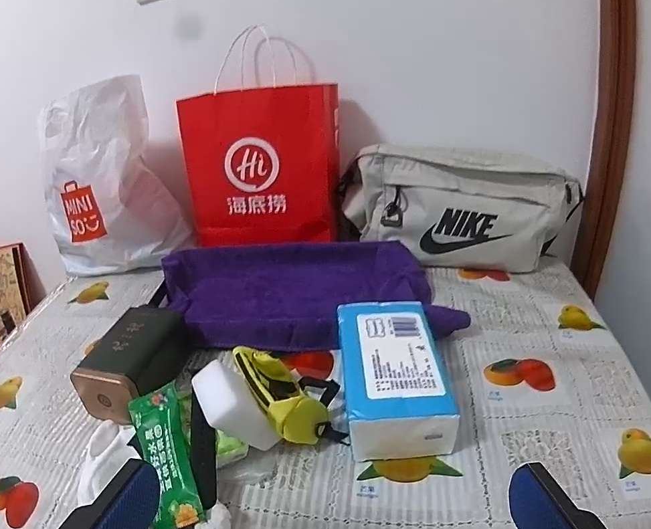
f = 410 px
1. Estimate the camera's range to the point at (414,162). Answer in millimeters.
Roughly 594mm.
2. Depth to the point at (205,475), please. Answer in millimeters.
That's 273mm.
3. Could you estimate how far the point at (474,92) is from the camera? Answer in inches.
25.3in or so.
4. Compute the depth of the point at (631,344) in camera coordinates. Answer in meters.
I'd say 0.567m.
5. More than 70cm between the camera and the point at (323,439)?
nope
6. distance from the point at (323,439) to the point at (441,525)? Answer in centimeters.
About 13.1cm apart.
